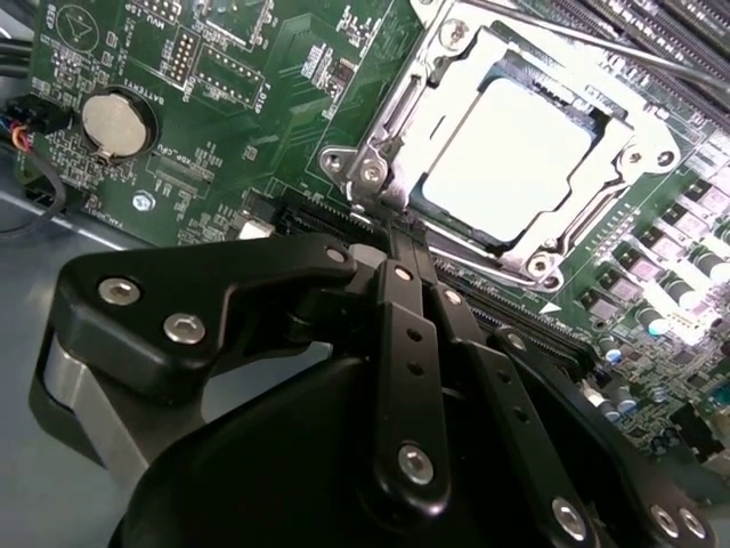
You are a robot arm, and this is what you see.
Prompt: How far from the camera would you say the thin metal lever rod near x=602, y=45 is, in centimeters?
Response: That's 12.9 centimeters.

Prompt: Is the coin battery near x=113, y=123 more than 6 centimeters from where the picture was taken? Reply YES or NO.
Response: YES

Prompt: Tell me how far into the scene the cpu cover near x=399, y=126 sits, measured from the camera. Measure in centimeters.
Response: It's 13.9 centimeters away.

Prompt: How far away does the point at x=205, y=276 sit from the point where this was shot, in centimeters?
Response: About 8.4 centimeters from the camera.

